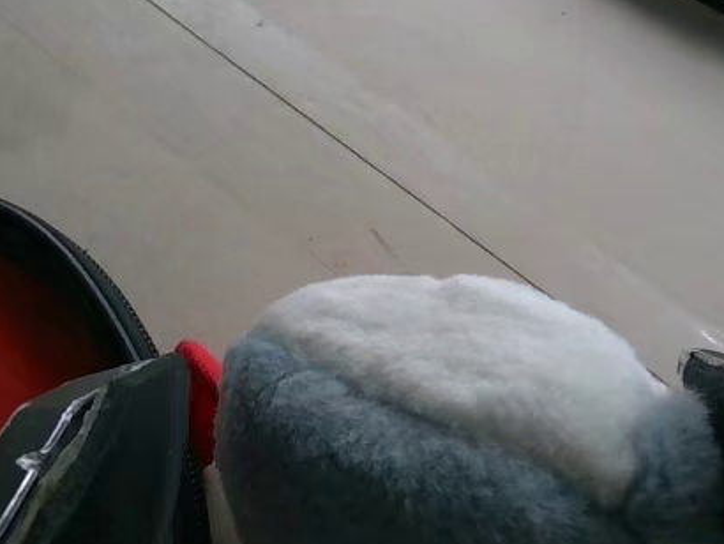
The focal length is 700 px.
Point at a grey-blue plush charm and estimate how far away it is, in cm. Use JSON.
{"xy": [467, 486], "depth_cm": 7.7}
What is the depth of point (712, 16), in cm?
22.8
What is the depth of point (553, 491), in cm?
7.6
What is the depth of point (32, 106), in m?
0.179
